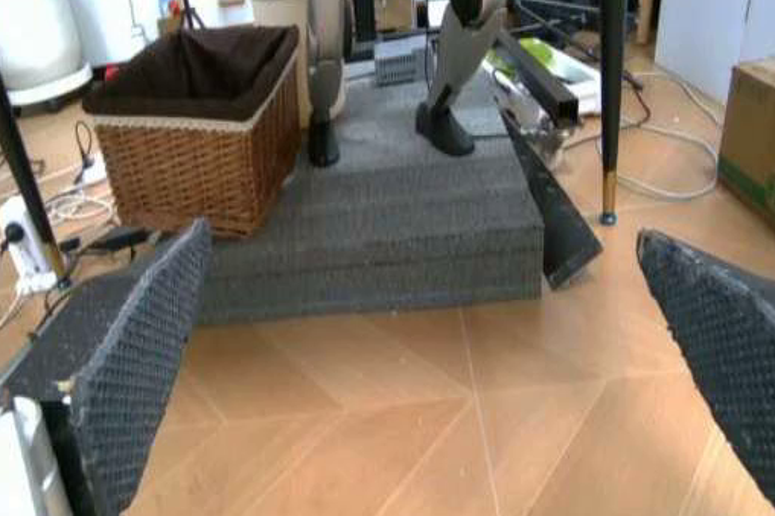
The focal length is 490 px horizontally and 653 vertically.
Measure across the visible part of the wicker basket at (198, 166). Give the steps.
True size: about 43.0 cm
Opposite edges: (114, 194), (299, 134)
Apparent size = sqrt((299 - 114)^2 + (194 - 134)^2) = 194 px
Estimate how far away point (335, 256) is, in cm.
90.4
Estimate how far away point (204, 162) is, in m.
0.90
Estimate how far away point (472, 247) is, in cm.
88.3
